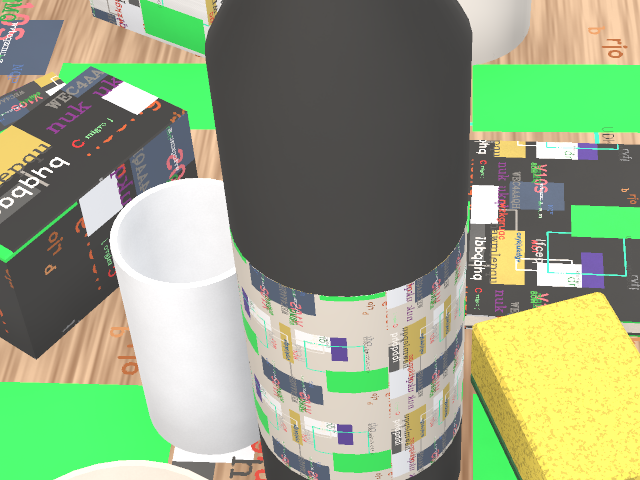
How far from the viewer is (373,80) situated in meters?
0.415

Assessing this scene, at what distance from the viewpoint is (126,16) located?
84.5 cm

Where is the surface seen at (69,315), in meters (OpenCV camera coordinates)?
(-0.123, 0.037, 0.672)

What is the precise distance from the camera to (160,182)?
68.9 cm

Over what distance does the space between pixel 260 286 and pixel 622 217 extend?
0.897ft

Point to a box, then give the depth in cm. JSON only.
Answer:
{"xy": [77, 198], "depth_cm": 64.1}

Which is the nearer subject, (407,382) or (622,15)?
(407,382)

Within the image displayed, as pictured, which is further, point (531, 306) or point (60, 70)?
point (60, 70)

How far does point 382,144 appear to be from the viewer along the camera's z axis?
0.426 m

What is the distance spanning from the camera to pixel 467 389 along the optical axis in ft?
2.092

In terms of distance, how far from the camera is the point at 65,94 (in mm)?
696

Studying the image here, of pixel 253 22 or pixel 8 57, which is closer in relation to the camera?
pixel 253 22

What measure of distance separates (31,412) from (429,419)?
0.207 meters

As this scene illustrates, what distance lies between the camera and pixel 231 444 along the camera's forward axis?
2.020ft

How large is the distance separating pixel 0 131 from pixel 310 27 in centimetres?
36.2

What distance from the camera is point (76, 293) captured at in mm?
669

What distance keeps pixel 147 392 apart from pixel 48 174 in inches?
4.72

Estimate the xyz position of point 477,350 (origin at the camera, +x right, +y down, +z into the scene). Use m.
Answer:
(0.071, 0.050, 0.613)
